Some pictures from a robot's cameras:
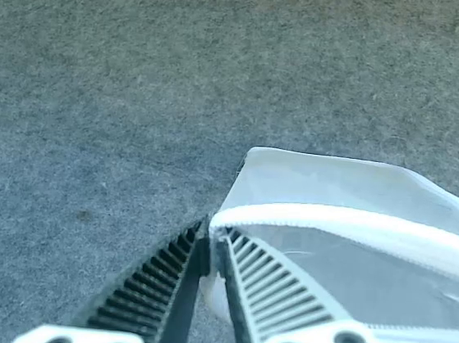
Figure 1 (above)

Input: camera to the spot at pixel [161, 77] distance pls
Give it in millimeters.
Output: 313 mm
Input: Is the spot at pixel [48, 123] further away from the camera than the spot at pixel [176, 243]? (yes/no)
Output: Yes
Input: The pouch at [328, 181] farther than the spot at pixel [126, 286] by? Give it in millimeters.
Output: 178 mm
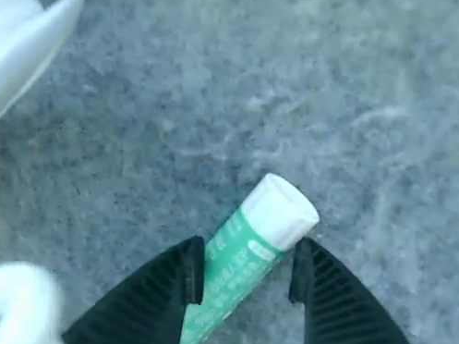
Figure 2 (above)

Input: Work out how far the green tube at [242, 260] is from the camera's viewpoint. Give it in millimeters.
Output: 120 mm
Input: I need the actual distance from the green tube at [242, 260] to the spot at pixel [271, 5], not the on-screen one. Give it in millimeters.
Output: 73 mm
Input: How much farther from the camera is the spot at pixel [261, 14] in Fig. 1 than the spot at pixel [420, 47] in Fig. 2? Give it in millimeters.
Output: 221 mm
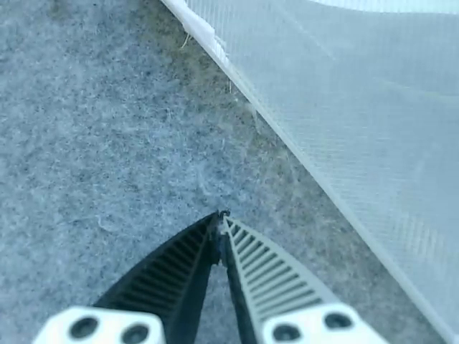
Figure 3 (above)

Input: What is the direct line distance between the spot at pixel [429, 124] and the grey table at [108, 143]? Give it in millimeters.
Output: 136 mm
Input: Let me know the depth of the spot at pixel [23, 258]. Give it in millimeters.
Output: 148 mm
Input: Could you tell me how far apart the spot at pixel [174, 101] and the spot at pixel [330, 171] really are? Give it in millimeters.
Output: 74 mm
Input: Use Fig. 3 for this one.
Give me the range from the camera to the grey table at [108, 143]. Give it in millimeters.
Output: 147 mm
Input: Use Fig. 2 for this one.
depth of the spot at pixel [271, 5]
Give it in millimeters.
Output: 119 mm
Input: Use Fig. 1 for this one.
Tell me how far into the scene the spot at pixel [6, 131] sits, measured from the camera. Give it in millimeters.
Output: 298 mm
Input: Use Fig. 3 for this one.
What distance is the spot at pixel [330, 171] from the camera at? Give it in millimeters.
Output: 133 mm
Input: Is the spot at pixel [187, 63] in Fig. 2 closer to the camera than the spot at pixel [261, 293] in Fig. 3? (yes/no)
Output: No
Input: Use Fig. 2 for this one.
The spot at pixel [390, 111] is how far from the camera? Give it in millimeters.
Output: 115 mm
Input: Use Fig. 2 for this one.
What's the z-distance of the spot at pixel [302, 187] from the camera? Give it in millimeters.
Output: 125 mm
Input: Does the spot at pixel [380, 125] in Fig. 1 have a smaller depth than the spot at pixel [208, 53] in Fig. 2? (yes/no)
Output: No
